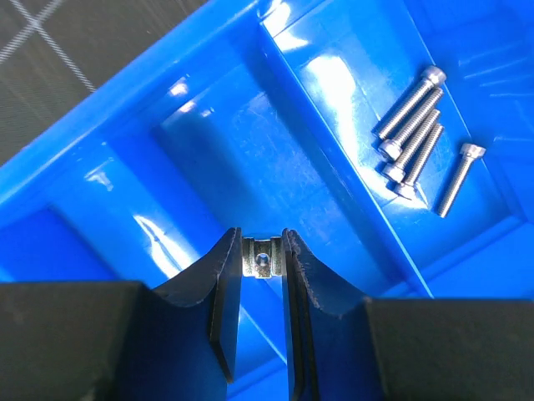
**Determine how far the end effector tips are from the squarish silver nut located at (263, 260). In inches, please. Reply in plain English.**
I estimate 0.4 inches.

